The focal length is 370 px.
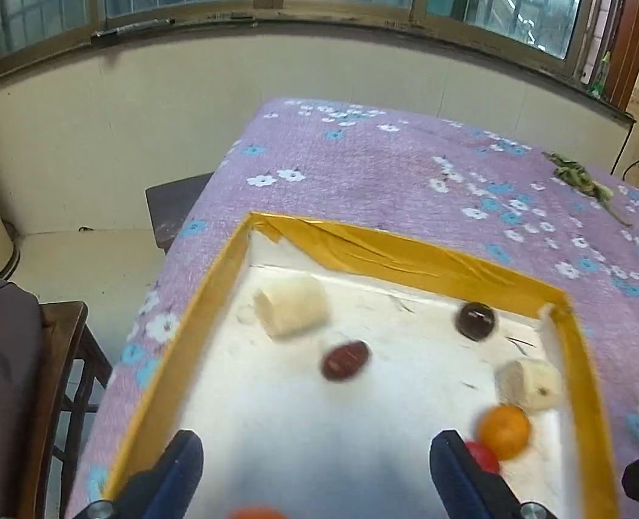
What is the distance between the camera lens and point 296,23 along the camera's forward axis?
0.995m

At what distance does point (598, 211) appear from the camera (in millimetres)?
434

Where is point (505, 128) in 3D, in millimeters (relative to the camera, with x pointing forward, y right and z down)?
(1157, 649, -497)

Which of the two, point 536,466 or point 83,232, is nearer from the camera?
point 536,466

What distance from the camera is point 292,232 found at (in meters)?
0.238

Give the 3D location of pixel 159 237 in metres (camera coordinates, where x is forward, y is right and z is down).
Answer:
(0.732, -0.333, -0.056)

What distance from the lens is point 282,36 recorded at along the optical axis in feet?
3.350

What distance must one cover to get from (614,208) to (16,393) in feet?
3.141

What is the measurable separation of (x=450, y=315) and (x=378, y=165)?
8.26 inches

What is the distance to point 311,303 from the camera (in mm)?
203

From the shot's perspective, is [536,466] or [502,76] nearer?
[536,466]

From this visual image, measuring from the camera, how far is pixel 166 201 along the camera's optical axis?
834 mm

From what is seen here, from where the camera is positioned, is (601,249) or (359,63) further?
(359,63)

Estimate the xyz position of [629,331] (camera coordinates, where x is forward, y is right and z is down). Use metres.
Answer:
(0.253, 0.288, 0.048)

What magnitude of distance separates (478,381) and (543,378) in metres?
0.045

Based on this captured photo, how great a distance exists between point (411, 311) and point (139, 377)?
0.578 ft

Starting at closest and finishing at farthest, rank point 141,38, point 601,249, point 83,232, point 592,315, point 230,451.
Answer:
point 230,451 < point 592,315 < point 601,249 < point 141,38 < point 83,232

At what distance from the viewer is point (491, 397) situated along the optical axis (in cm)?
19.7

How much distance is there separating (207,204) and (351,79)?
97.1 cm

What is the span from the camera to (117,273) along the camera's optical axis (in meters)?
1.330

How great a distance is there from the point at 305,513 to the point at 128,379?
12.4 centimetres

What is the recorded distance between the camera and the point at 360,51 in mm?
1048

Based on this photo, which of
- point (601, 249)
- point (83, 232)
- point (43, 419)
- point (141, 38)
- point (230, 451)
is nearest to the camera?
point (230, 451)
